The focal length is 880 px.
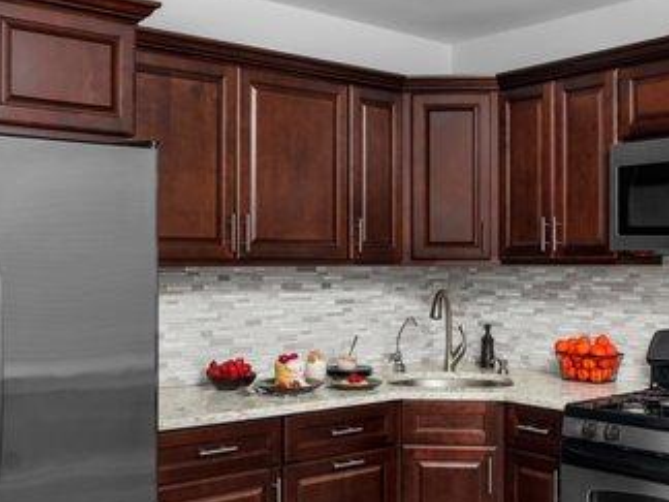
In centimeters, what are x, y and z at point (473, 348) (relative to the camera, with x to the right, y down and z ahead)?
(70, 49, 448)

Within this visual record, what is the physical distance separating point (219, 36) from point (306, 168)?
686 millimetres

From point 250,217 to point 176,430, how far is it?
0.91 meters

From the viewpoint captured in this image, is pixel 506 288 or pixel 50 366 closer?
pixel 50 366

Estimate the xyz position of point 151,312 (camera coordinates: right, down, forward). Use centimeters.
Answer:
(-54, 18, 256)

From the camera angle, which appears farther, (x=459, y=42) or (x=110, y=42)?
(x=459, y=42)

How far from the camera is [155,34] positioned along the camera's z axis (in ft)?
10.0

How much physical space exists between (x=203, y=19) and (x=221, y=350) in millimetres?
1377

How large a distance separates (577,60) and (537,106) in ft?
0.84

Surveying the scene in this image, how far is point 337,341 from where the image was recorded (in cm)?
409

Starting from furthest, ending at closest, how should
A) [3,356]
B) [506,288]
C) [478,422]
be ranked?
[506,288] > [478,422] > [3,356]

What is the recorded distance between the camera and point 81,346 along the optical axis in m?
2.41

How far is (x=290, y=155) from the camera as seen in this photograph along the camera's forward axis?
3.50 metres

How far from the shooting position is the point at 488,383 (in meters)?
3.96

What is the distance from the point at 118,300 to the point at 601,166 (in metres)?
2.05

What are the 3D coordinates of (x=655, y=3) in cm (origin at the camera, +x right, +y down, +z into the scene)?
(135, -105, 383)

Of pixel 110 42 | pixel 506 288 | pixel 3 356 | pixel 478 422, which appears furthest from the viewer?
pixel 506 288

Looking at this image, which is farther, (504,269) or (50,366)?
(504,269)

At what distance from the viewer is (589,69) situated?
3.60m

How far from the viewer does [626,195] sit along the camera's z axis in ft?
11.3

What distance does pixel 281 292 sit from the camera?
3869mm

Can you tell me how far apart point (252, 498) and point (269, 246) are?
0.96 meters

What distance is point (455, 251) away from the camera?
12.9ft
